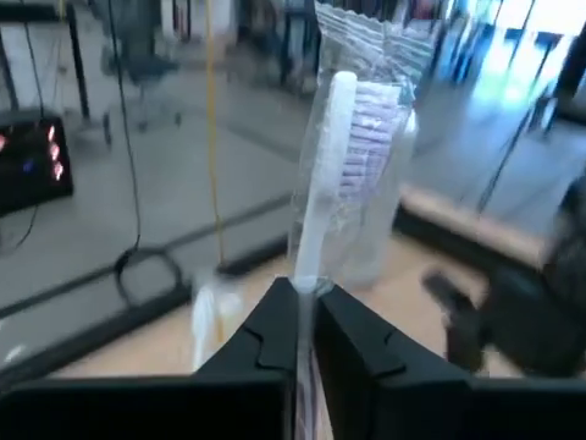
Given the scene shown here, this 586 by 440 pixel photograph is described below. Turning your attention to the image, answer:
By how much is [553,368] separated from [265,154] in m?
2.875

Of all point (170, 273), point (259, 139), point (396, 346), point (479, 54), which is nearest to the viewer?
point (396, 346)

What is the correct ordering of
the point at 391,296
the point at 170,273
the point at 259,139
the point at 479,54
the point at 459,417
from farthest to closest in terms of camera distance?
the point at 479,54 → the point at 259,139 → the point at 170,273 → the point at 391,296 → the point at 459,417

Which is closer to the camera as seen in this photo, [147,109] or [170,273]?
[170,273]

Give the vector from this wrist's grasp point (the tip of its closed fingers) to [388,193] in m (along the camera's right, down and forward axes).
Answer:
(0.102, -0.049, 0.334)

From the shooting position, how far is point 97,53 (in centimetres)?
312.8

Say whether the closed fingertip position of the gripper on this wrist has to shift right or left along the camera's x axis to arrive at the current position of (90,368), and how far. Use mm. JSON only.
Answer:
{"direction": "left", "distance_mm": 197}

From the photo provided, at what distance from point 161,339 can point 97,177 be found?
2373mm

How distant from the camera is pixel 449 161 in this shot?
3.198m

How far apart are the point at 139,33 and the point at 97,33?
1.162ft

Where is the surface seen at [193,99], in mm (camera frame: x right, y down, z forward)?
(-1045, -1256, 4082)

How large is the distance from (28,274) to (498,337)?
1.882 m

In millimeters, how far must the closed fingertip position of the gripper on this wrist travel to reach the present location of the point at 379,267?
418

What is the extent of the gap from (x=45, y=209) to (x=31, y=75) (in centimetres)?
119.0

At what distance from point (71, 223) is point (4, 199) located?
379mm

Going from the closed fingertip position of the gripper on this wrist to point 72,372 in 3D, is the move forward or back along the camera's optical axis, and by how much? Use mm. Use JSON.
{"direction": "forward", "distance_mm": 247}

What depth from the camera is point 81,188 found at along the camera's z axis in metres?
2.314

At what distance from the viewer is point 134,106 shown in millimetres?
3704

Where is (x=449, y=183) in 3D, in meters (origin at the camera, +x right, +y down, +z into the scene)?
(1.093, -0.252, 2.843)

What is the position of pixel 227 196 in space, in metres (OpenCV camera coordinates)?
(-0.407, -0.147, 2.429)

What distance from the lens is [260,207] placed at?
2347mm

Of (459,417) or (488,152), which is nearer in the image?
(459,417)

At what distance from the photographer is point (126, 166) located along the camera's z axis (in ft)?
8.668

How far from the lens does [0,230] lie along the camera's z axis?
1.880m

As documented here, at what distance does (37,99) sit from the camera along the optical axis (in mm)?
2699

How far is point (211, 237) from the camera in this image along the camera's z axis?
2034 millimetres

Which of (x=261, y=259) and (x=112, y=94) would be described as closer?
(x=261, y=259)
